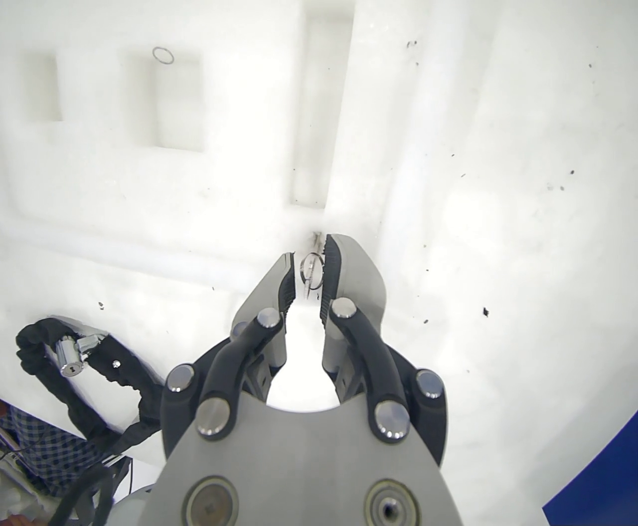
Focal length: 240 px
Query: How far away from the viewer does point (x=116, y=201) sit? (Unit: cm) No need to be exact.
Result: 18
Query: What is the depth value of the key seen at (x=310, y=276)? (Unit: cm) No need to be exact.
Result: 19
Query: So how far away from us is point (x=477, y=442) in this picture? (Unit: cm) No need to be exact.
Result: 23
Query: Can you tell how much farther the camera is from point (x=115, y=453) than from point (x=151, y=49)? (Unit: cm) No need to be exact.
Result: 16
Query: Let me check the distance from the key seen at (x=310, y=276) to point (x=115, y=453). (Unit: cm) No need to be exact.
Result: 39
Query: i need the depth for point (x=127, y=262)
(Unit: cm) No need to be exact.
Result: 21
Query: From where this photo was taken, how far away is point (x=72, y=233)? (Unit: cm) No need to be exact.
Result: 20
